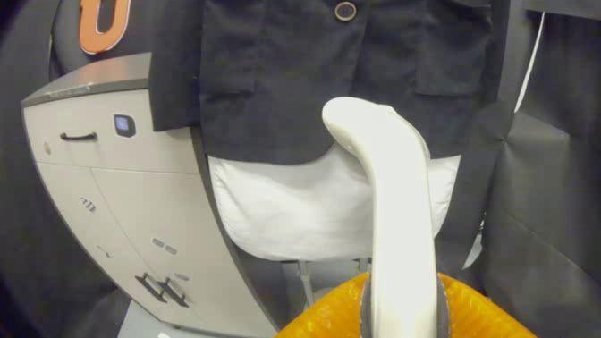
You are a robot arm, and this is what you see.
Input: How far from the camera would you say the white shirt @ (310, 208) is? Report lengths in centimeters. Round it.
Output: 38 cm.
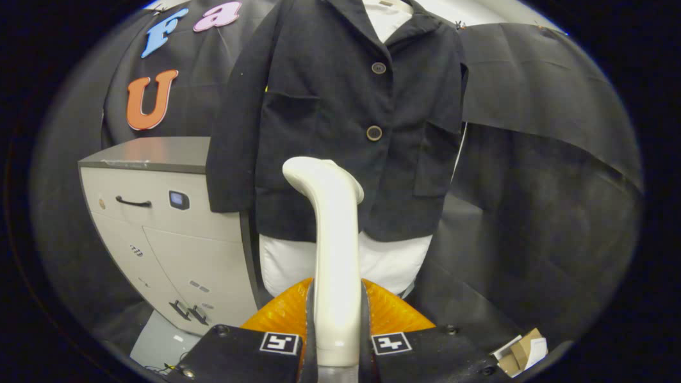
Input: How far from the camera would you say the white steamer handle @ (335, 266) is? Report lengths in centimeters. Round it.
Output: 11 cm.
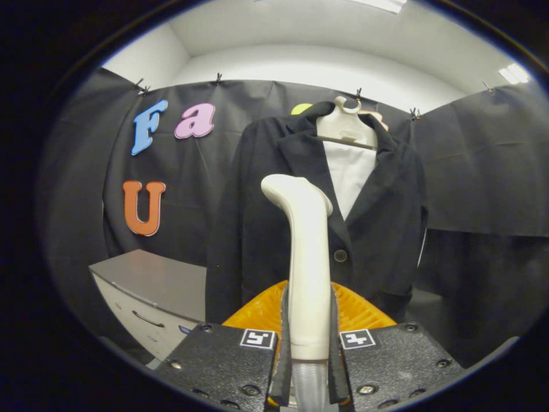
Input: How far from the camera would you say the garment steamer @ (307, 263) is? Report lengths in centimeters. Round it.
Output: 11 cm.
